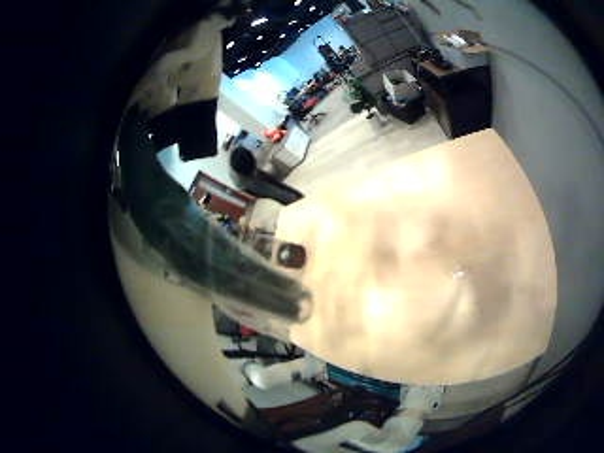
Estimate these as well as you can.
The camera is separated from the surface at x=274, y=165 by 2637 mm.
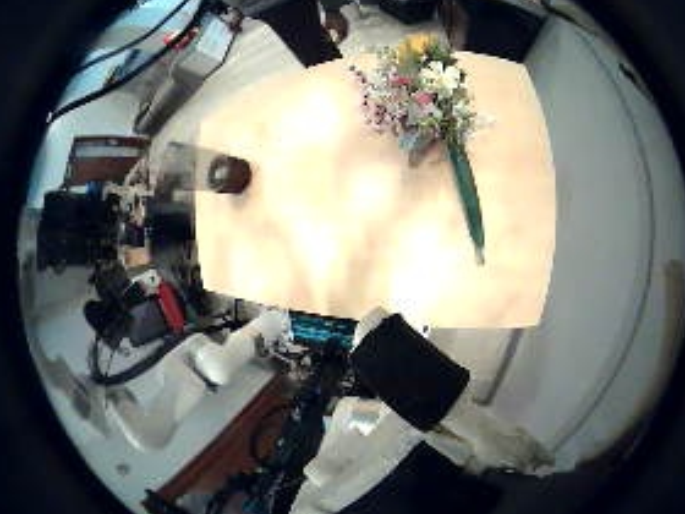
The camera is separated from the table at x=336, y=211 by 450 mm.
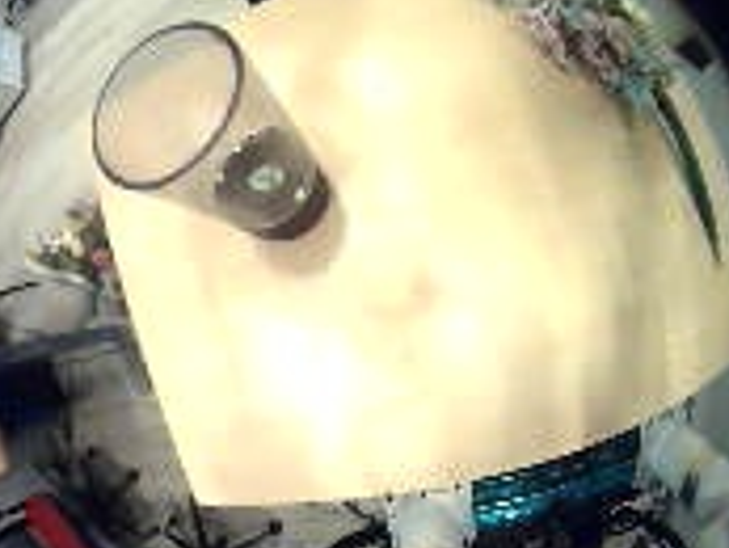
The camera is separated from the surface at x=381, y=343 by 400 mm.
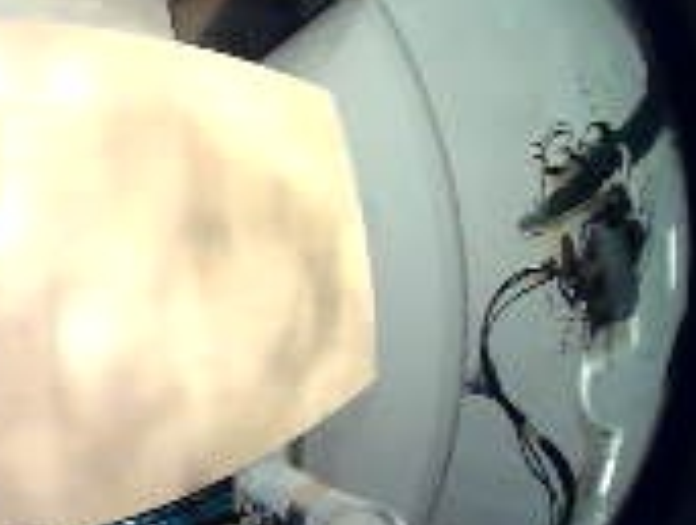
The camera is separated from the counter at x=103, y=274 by 278 mm.
